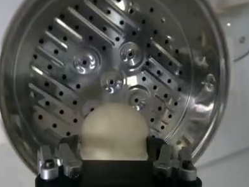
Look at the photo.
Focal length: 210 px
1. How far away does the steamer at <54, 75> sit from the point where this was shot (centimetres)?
About 28.6 centimetres.
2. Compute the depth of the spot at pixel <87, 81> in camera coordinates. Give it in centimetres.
About 30.2 centimetres.
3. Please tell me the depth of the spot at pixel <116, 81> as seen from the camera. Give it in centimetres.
About 31.6 centimetres.
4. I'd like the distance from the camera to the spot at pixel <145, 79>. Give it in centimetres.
About 33.0 centimetres.
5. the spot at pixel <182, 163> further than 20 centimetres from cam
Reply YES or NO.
NO.
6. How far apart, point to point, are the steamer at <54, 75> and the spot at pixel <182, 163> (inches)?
About 8.0 inches.
